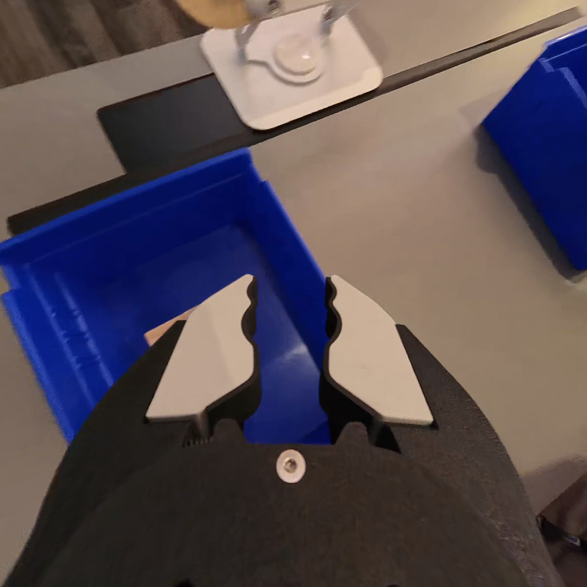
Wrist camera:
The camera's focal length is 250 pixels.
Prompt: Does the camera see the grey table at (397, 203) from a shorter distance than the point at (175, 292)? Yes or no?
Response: No.

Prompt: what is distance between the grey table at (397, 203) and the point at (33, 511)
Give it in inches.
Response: 20.8 inches.

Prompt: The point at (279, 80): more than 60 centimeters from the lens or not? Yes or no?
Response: No.

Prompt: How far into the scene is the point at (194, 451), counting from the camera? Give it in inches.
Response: 2.0 inches.

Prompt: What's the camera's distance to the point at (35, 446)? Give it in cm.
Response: 24.5 centimeters.

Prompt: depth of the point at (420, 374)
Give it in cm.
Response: 7.4 centimeters.

